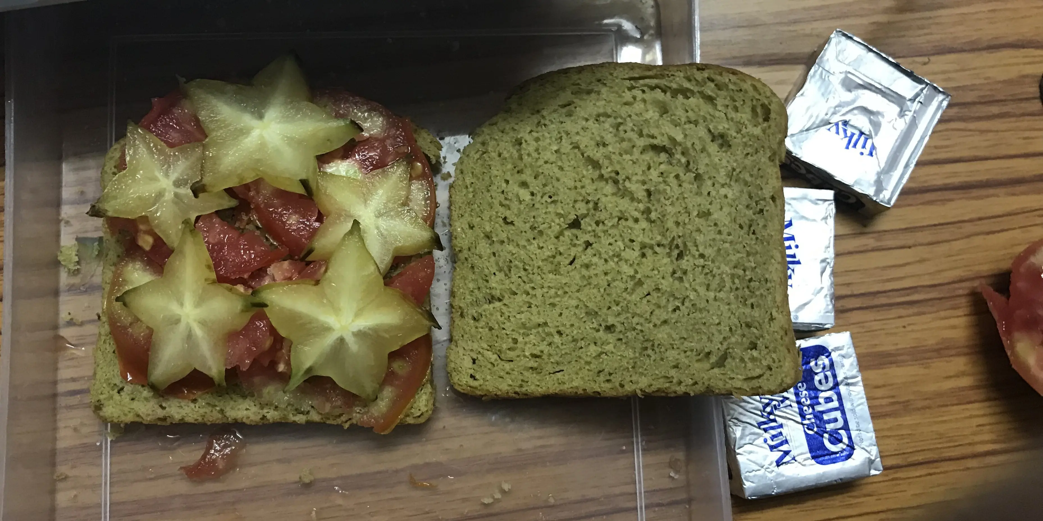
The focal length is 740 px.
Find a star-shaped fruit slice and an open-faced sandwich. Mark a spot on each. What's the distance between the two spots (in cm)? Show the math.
Star-shaped fruit slice: pixel (343, 320), depth ≈ 21.7 cm
Open-faced sandwich: pixel (268, 259), depth ≈ 23.0 cm
Gap in the image plane ≈ 3.2 cm
Depth gap = 23.0 - 21.7 = 1.3 cm
Distance = √(gap in the image plane² + depth gap²) = √(3.2² + 1.3²) = 3.5 cm
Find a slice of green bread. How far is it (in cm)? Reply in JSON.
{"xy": [225, 398], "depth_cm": 23.4}
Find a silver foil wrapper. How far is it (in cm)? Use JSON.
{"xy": [860, 123], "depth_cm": 24.1}
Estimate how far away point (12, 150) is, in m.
0.24
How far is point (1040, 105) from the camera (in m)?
0.26
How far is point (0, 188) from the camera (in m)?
0.24
